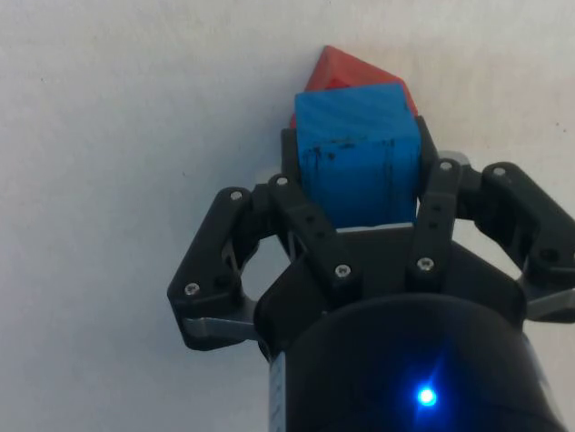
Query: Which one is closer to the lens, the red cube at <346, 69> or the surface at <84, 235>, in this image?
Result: red cube at <346, 69>
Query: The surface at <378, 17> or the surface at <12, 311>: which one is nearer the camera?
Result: surface at <378, 17>
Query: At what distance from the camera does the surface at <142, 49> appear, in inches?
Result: 11.9
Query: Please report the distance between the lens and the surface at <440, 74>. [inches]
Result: 12.1
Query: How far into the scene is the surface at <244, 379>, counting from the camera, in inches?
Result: 17.7
